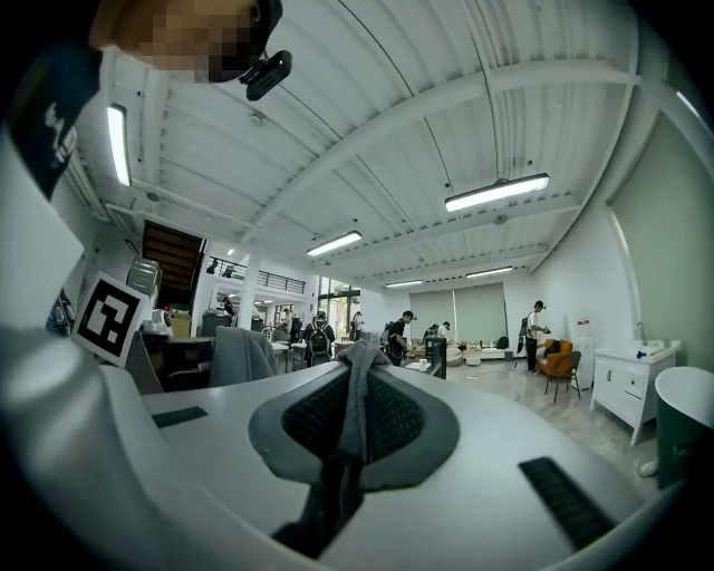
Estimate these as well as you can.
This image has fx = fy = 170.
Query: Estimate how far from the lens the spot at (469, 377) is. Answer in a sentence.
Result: From the viewpoint of this photo, the spot at (469, 377) is 124 inches away.
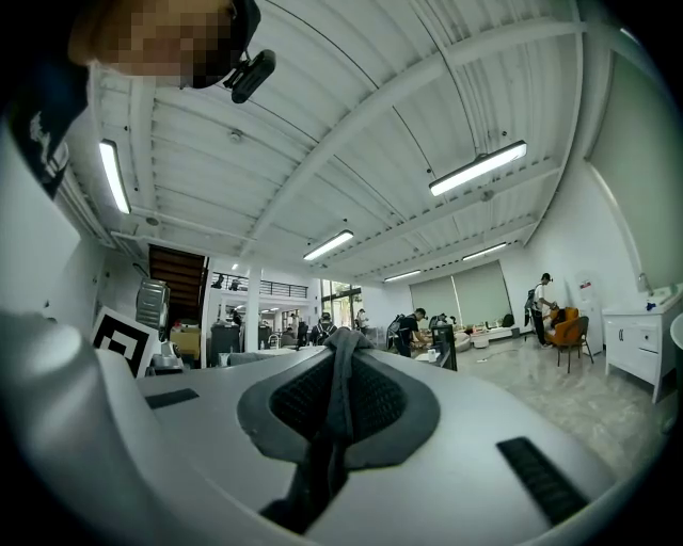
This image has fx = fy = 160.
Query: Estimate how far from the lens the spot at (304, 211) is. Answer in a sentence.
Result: From the viewpoint of this photo, the spot at (304, 211) is 91 inches away.
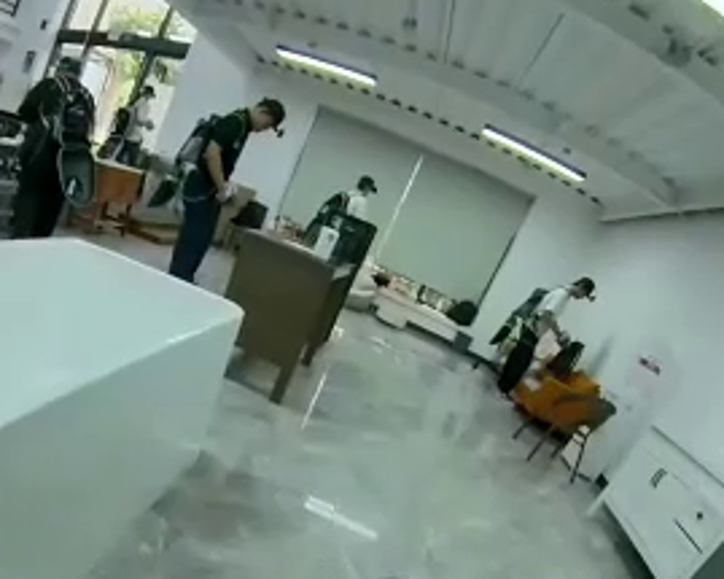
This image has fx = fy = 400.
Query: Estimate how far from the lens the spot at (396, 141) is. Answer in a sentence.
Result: From the viewpoint of this photo, the spot at (396, 141) is 205 inches away.
